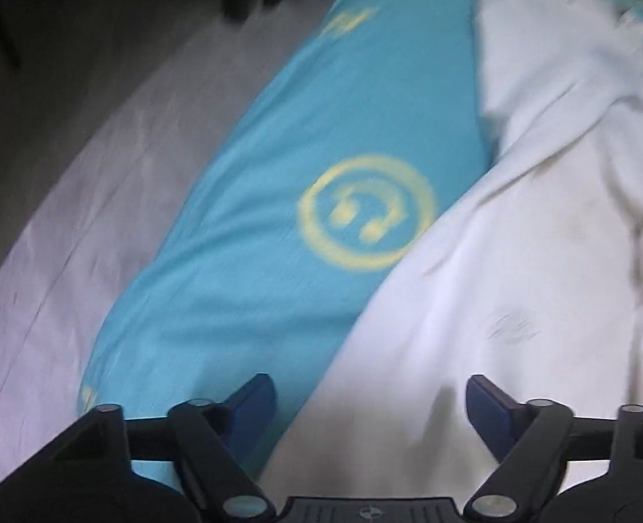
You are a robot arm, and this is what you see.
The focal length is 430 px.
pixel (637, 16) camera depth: 40.1cm
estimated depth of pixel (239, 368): 19.9cm
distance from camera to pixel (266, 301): 21.3cm
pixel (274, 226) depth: 23.1cm
